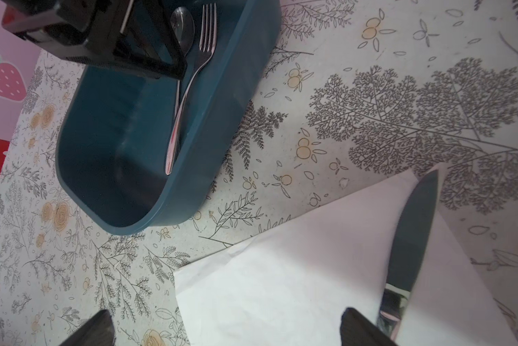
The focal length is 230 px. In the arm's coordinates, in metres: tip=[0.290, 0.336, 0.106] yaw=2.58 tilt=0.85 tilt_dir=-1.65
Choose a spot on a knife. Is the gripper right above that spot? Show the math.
Knife: pixel (413, 226)
Going straight down, the gripper lands at: (282, 293)
Gap right in the picture ≈ 0.085 m
Gap up in the picture ≈ 0.040 m
Picture right, in the arm's axes = (cos(yaw), sin(yaw)) = (cos(2.58), sin(2.58)) = (-0.846, 0.533)
Picture up, in the arm's axes = (-sin(yaw), cos(yaw)) = (-0.533, -0.846)
Move = gap right · picture right + gap up · picture up = 0.085 · (-0.846, 0.533) + 0.040 · (-0.533, -0.846) = (-0.093, 0.011) m
Target = tip + move = (0.290, 0.336) + (-0.093, 0.011) = (0.197, 0.347) m
Distance to move = √((-0.093)² + 0.011²) = 0.094 m
Lined up (within 0.02 m)? 0.094 ≥ 0.02, so no
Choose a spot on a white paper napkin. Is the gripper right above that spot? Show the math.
White paper napkin: pixel (264, 297)
Going straight down, the gripper lands at: (282, 293)
Gap right in the picture ≈ -0.014 m
Gap up in the picture ≈ -0.004 m
Picture right, in the arm's axes = (cos(yaw), sin(yaw)) = (cos(2.58), sin(2.58)) = (-0.846, 0.533)
Picture up, in the arm's axes = (-sin(yaw), cos(yaw)) = (-0.533, -0.846)
Move = gap right · picture right + gap up · picture up = -0.014 · (-0.846, 0.533) + (-0.004) · (-0.533, -0.846) = (0.014, -0.004) m
Target = tip + move = (0.290, 0.336) + (0.014, -0.004) = (0.304, 0.332) m
Distance to move = √(0.014² + (-0.004)²) = 0.015 m
Lined up (within 0.02 m)? 0.015 < 0.02, so yes
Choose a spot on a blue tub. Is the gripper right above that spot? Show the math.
Blue tub: pixel (117, 124)
Going straight down, the gripper lands at: (282, 293)
Gap right in the picture ≈ -0.173 m
Gap up in the picture ≈ 0.163 m
Picture right, in the arm's axes = (cos(yaw), sin(yaw)) = (cos(2.58), sin(2.58)) = (-0.846, 0.533)
Picture up, in the arm's axes = (-sin(yaw), cos(yaw)) = (-0.533, -0.846)
Move = gap right · picture right + gap up · picture up = -0.173 · (-0.846, 0.533) + 0.163 · (-0.533, -0.846) = (0.059, -0.230) m
Target = tip + move = (0.290, 0.336) + (0.059, -0.230) = (0.349, 0.106) m
Distance to move = √(0.059² + (-0.230)²) = 0.237 m
Lined up (within 0.02 m)? 0.237 ≥ 0.02, so no
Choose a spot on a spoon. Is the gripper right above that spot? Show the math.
Spoon: pixel (181, 16)
Going straight down, the gripper lands at: (282, 293)
Gap right in the picture ≈ -0.083 m
Gap up in the picture ≈ 0.258 m
Picture right, in the arm's axes = (cos(yaw), sin(yaw)) = (cos(2.58), sin(2.58)) = (-0.846, 0.533)
Picture up, in the arm's axes = (-sin(yaw), cos(yaw)) = (-0.533, -0.846)
Move = gap right · picture right + gap up · picture up = -0.083 · (-0.846, 0.533) + 0.258 · (-0.533, -0.846) = (-0.067, -0.263) m
Target = tip + move = (0.290, 0.336) + (-0.067, -0.263) = (0.223, 0.073) m
Distance to move = √((-0.067)² + (-0.263)²) = 0.271 m
Lined up (within 0.02 m)? 0.271 ≥ 0.02, so no
